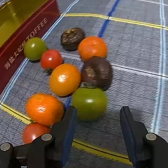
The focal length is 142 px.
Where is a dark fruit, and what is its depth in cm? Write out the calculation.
Pixel: (96, 72)
Edge pixels: (81, 69), (112, 75)
Span in the image = √((112 - 81)² + (75 - 69)²) = 32 px
Real span ≈ 3.8 cm
Depth = focal length · real span / span in the image = 142 · 3.8 / 32 = 16.9 cm
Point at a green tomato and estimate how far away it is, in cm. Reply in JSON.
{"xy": [89, 104], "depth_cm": 12.5}
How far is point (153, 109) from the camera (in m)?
0.15
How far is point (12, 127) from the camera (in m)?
0.15
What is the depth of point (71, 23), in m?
0.26
